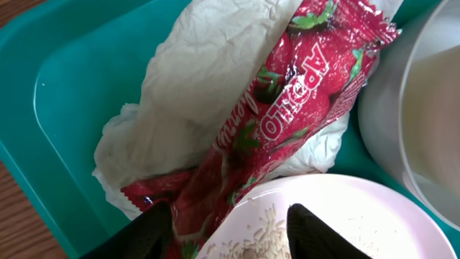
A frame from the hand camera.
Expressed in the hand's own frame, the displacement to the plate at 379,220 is nine centimetres to the right, four centimetres down and three centimetres forward.
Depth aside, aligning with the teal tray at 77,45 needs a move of eight centimetres to the left and six centimetres up.
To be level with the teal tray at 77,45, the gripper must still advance six centimetres.
